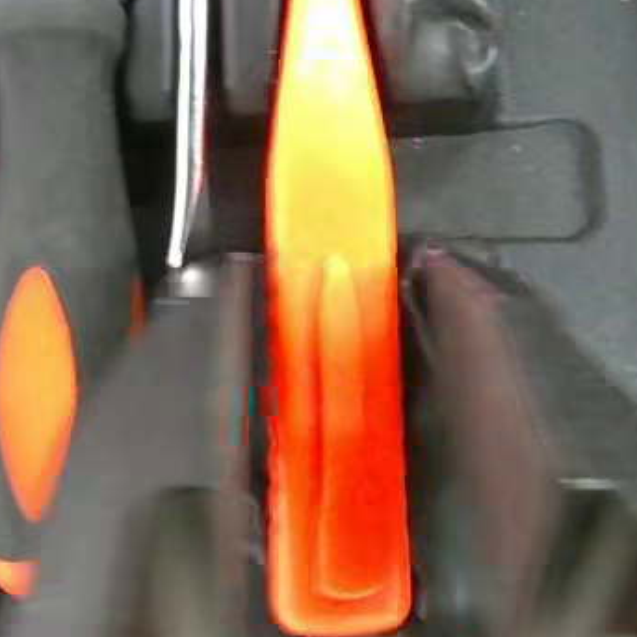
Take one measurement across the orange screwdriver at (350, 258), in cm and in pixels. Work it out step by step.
True size ≈ 1.7 cm
Endpoints: (269, 262), (397, 257)
Size in the image = √((397 − 269)² + (262 − 257)²) = 128 px
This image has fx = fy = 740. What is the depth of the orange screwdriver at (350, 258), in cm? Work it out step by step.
Depth = focal length × true size / size in the image = 740 × 1.7 / 128 = 9.8 cm
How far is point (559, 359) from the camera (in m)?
0.074
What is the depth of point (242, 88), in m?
0.109
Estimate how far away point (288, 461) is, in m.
0.091
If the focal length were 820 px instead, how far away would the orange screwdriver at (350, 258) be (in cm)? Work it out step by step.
Depth = focal length × true size / size in the image = 820 × 1.7 / 128 = 10.9 cm
